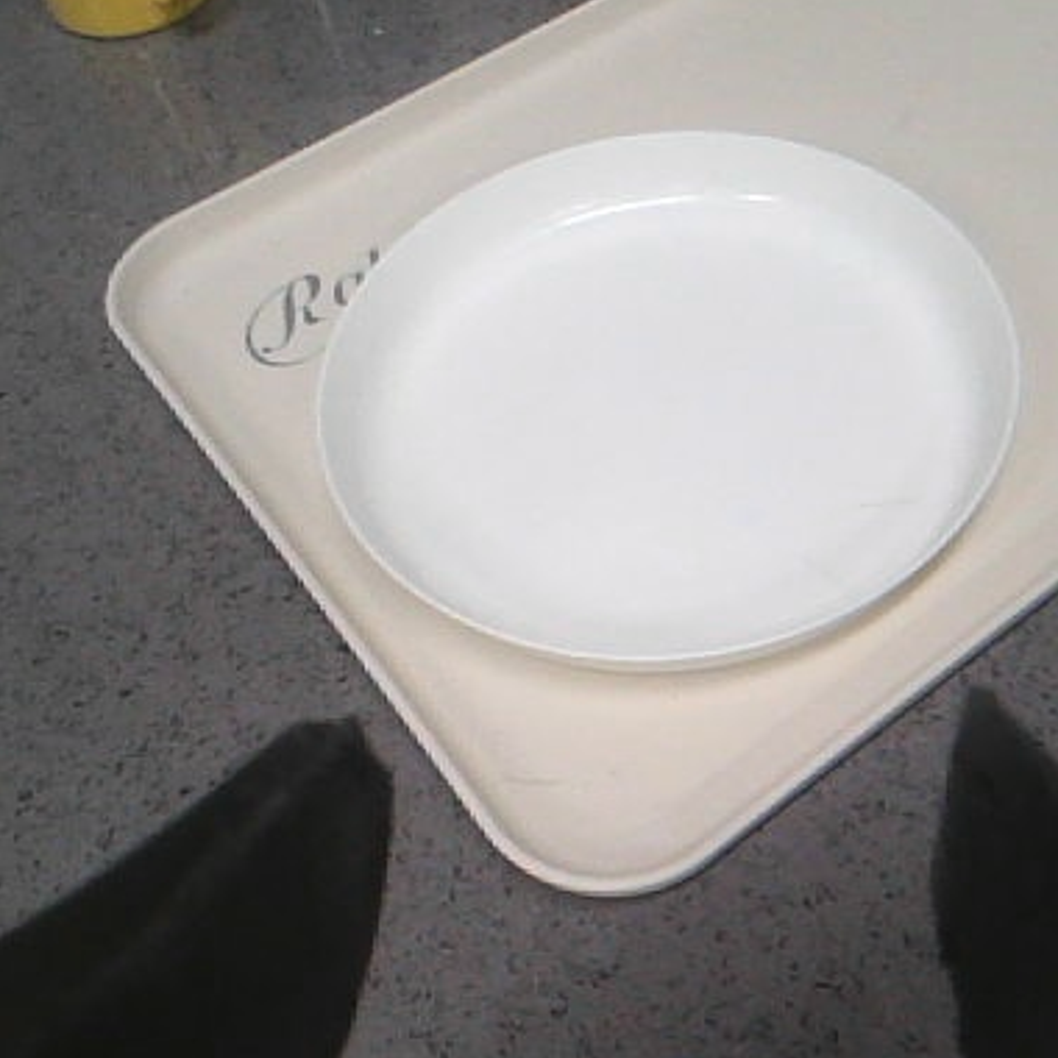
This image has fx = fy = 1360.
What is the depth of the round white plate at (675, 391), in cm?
35.7
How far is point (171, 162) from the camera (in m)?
0.464
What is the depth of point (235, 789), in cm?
10.0
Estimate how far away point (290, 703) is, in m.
0.333
